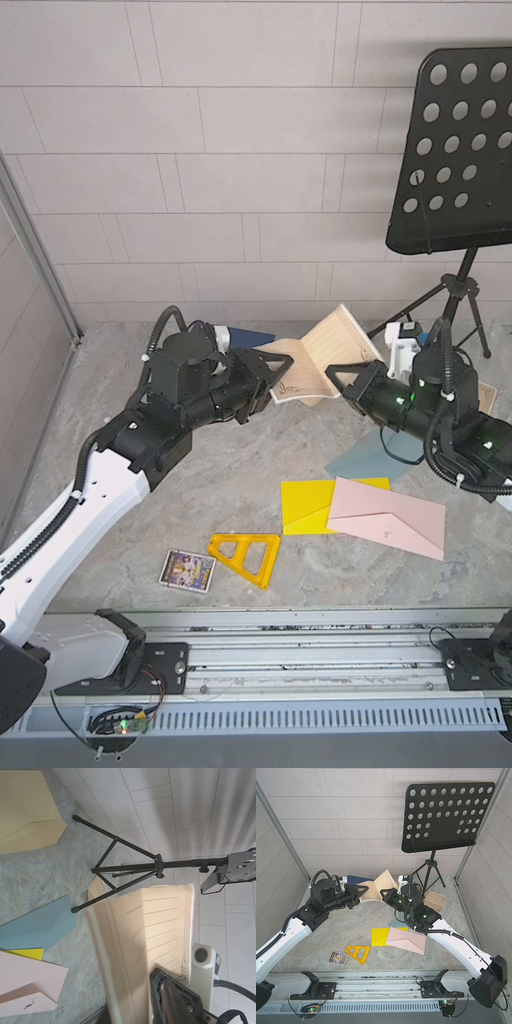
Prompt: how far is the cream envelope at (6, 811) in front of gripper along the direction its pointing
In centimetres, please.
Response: 29.2 cm.

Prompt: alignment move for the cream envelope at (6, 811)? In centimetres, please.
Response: Left by 29.4 cm, up by 11.5 cm.

